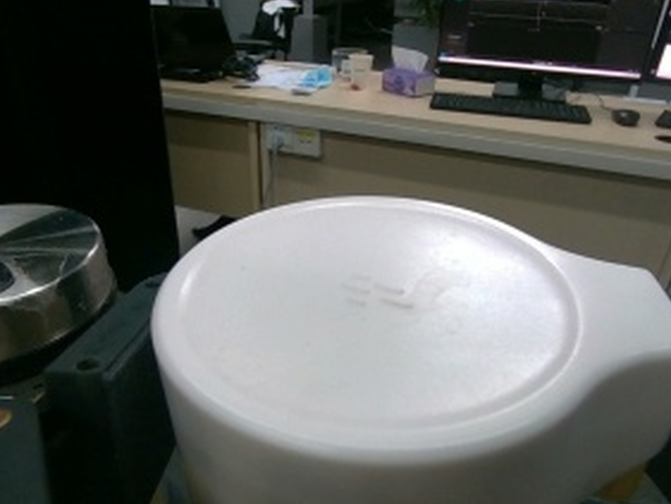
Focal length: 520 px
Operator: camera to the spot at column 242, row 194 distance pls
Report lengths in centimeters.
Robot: 171.6 cm
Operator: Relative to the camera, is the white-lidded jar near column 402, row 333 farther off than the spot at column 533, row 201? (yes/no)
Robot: No
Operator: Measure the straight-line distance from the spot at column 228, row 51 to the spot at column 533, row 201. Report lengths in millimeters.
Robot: 1083 mm
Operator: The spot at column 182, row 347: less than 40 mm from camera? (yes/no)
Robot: No
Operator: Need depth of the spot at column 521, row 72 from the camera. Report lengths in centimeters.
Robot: 166.0 cm
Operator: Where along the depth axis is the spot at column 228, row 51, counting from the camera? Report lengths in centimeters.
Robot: 172.5 cm
